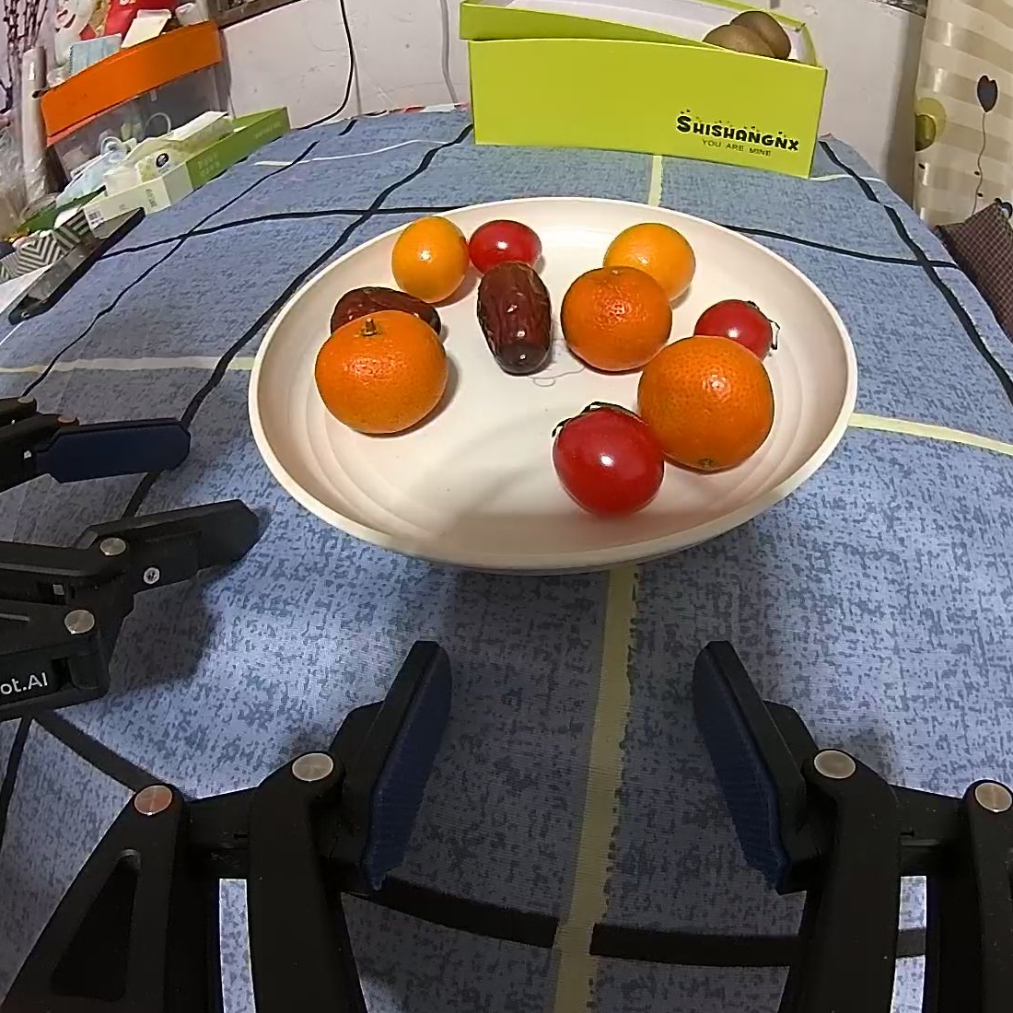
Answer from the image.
Report the point-to-point distance between the orange at column 706, row 400 and the white plate at column 466, row 487. A rough figure will do. Answer in a sentence.
=> As the crow flies, the orange at column 706, row 400 to the white plate at column 466, row 487 is 7 cm.
Quick one: depth of the tomato at column 609, row 458? A rough figure will do. Answer in a sentence.
=> The distance from the camera to the tomato at column 609, row 458 is 13 cm.
